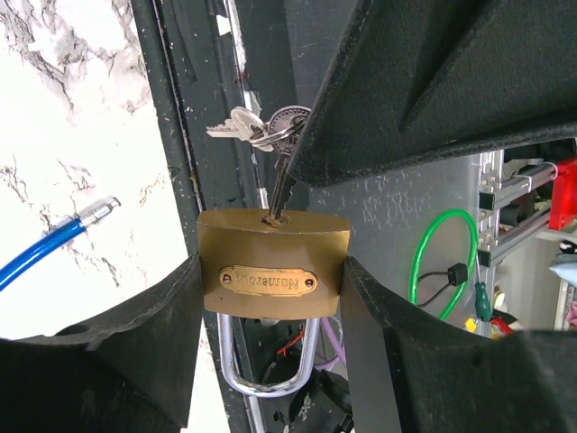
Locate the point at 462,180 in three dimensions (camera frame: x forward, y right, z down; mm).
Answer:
(601, 294, -68)

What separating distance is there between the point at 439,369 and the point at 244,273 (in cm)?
9.4

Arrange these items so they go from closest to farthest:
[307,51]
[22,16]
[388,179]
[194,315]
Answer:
[194,315], [22,16], [307,51], [388,179]

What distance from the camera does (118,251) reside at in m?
0.305

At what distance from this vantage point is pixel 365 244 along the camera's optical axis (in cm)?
48.6

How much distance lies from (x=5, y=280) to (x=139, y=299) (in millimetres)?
232

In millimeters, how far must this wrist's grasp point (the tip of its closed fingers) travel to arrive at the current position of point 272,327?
292

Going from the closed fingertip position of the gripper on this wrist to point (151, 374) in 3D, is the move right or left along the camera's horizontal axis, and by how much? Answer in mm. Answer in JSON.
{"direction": "left", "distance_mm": 26}

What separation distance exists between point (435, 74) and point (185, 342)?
0.099m

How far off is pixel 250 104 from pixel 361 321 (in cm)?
29.1

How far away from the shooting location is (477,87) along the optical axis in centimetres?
7.6

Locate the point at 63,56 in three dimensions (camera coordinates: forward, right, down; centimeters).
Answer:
(25.6, -16.7, -12.0)

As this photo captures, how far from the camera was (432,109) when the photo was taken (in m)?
0.082

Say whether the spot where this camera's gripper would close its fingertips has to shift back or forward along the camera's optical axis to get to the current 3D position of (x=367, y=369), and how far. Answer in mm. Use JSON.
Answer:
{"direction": "back", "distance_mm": 57}

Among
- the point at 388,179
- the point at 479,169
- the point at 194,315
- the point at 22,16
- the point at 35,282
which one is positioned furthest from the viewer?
the point at 479,169

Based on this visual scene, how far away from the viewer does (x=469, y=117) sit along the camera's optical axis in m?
0.081

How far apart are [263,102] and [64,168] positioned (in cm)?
18.7

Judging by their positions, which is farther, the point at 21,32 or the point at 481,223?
the point at 481,223

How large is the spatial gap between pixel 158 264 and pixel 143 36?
0.196 m

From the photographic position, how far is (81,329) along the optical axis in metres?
0.075

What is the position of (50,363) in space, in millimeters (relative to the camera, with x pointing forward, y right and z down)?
(48, -33, 19)

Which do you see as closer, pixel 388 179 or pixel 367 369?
pixel 367 369

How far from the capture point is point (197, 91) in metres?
0.318

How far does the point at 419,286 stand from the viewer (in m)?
0.579

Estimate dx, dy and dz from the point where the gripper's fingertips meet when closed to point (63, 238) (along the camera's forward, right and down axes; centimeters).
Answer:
(12.2, -17.0, -0.5)

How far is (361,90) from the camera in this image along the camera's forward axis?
84 millimetres

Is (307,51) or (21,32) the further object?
(307,51)
